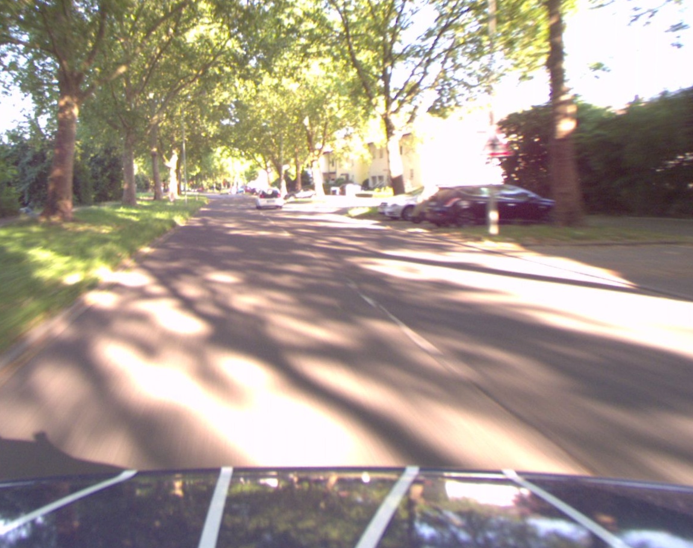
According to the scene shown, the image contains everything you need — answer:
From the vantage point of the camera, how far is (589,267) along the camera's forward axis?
11232 mm

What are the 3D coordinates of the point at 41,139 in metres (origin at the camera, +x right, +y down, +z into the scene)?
(-23.23, -9.98, 36.87)

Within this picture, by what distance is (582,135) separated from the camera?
2213 centimetres

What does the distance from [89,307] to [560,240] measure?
11.2 meters

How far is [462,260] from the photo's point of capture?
39.7ft

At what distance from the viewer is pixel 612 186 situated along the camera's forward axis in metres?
23.6

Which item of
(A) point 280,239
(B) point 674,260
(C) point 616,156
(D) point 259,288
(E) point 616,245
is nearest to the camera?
(D) point 259,288

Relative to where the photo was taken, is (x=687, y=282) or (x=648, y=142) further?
(x=648, y=142)

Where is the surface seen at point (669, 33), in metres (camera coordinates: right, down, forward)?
(8.84, -6.93, 17.10)

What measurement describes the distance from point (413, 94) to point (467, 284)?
2342 cm

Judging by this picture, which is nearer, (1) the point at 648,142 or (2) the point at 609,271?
(2) the point at 609,271

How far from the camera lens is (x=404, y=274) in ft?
33.8

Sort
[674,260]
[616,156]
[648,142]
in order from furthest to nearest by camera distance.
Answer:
[616,156] → [648,142] → [674,260]

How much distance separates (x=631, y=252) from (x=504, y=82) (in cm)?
1912

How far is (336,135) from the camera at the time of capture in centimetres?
5254

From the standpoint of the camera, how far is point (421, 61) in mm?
27822

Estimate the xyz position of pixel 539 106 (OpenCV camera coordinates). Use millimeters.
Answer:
(8342, -7720, 26470)

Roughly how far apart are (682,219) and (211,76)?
2789 centimetres

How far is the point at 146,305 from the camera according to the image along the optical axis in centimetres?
749

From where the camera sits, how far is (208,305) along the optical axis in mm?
7538

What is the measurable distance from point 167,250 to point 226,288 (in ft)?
18.8

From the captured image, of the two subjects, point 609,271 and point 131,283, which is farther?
point 609,271

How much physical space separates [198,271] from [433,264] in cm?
462
